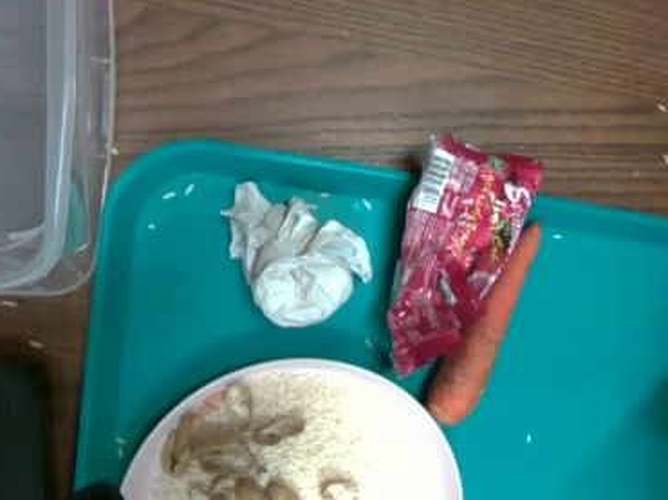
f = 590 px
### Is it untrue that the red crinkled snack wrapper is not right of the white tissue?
yes

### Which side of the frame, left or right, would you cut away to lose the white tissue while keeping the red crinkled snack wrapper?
left

